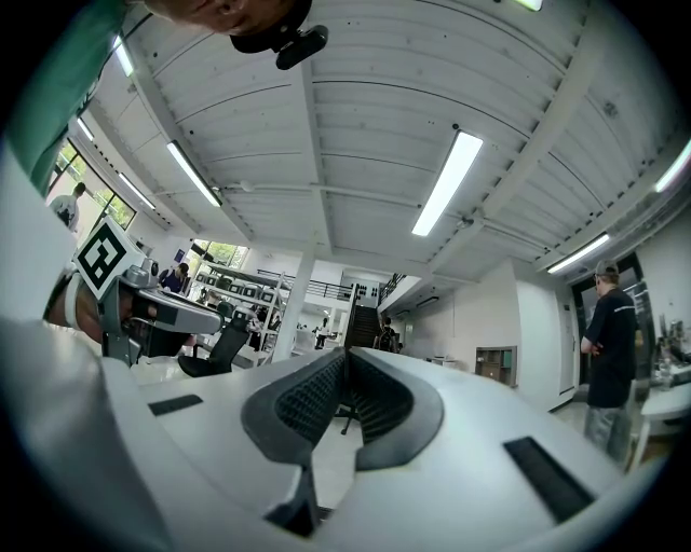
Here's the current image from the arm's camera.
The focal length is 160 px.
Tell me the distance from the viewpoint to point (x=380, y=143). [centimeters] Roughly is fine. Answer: 134 centimeters
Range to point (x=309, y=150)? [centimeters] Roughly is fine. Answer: 132 centimeters
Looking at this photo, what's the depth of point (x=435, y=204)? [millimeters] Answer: 1373 millimeters
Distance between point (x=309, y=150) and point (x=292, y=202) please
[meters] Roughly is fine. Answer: 1.15 meters
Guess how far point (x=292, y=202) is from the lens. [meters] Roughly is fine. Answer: 2.35 meters
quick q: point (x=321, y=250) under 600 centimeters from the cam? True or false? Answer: true
